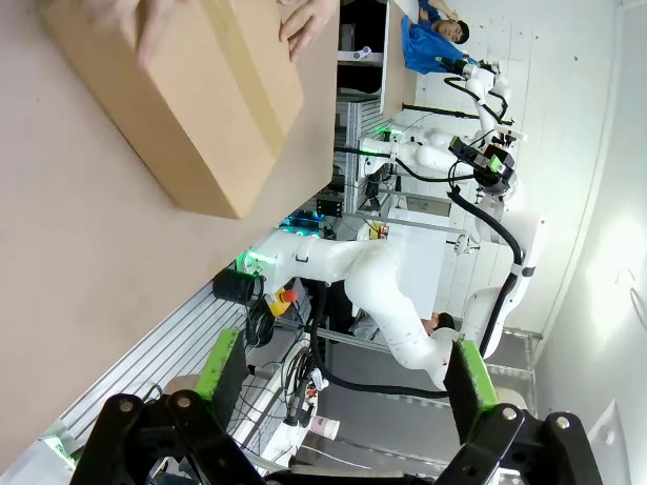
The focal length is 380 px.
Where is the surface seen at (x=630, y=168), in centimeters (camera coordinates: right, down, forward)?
(232.6, -56.7, 218.8)

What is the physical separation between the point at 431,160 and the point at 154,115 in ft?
6.13

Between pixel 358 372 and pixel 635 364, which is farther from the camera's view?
pixel 358 372

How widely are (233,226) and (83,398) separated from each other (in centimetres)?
41.3

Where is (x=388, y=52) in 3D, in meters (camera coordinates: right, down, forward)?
(0.300, -0.873, 1.587)

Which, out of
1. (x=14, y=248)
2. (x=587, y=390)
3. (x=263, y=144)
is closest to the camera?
(x=14, y=248)

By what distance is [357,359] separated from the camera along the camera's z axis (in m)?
3.08

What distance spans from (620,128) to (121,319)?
3.46m

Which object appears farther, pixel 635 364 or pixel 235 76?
pixel 635 364

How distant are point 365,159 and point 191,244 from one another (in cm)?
145.8

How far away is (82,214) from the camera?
36.1 centimetres

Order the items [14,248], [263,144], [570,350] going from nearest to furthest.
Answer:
[14,248]
[263,144]
[570,350]

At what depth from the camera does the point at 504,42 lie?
2.54 meters

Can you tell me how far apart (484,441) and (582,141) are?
11.328ft

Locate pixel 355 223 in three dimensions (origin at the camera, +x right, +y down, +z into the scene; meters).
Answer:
(0.178, -0.107, 2.152)

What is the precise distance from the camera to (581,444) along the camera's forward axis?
0.240 feet

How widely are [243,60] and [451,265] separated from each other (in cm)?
331.9

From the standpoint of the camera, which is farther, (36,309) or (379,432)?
(379,432)

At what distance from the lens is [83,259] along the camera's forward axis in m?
0.37

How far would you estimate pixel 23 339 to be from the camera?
0.977ft

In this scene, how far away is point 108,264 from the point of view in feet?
1.35

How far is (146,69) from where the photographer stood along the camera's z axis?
29.0 cm

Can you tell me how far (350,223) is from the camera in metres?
2.20
